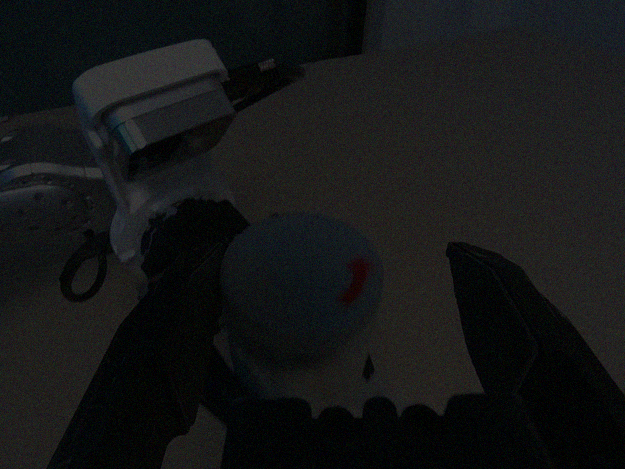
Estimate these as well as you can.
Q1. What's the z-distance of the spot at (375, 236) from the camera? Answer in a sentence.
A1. Measured from the camera, the spot at (375, 236) is 41.9 cm away.

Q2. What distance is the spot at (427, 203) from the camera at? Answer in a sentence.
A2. From where the picture was taken, the spot at (427, 203) is about 46.1 cm away.

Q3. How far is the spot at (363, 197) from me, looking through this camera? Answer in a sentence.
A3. From where the picture was taken, the spot at (363, 197) is about 46.7 cm away.

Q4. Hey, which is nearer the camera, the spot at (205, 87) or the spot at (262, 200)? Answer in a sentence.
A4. Depth-wise, of the spot at (205, 87) and the spot at (262, 200), the nearer is the spot at (205, 87).

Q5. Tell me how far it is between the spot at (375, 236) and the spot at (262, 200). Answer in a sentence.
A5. The spot at (375, 236) and the spot at (262, 200) are 14.1 cm apart.

